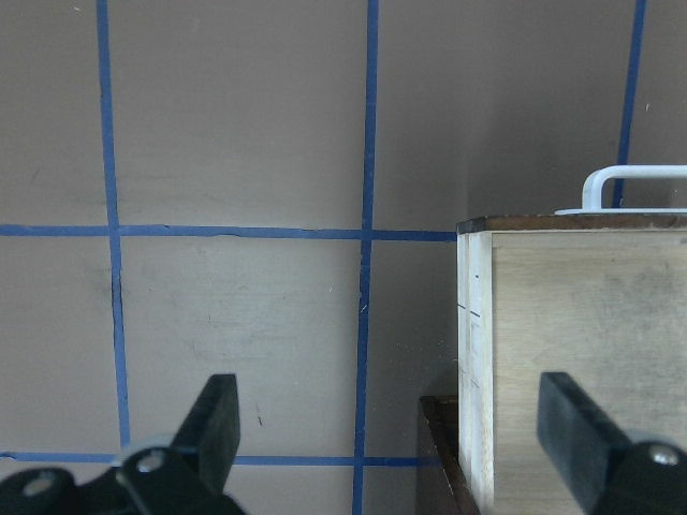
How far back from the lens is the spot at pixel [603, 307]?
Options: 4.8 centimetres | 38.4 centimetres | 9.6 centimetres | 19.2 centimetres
38.4 centimetres
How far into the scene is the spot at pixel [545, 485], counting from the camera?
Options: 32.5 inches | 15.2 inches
15.2 inches
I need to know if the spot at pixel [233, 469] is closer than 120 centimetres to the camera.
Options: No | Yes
Yes
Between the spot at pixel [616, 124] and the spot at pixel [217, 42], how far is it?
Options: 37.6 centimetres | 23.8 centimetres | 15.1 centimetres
37.6 centimetres
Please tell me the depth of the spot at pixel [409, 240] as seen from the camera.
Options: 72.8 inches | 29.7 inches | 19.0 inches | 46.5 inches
19.0 inches
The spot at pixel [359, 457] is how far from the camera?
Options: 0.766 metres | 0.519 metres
0.519 metres
